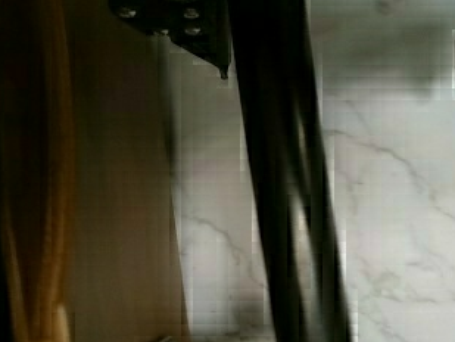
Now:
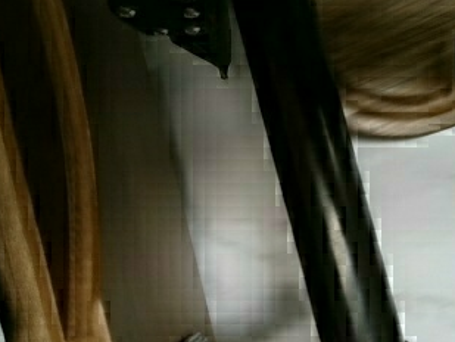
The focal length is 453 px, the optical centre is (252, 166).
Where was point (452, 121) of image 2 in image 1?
out of view
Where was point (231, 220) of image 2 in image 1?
out of view
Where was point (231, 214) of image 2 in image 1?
out of view
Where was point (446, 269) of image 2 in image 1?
out of view
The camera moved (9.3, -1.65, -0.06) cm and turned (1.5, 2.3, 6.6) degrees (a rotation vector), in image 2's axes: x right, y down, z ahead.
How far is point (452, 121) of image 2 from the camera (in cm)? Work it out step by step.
Match in image 1: out of view, so can't triangulate
Depth by eye ≈ 18.7 cm
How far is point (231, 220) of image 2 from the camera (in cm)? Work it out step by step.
Match in image 1: out of view, so can't triangulate
Depth by eye ≈ 20.0 cm
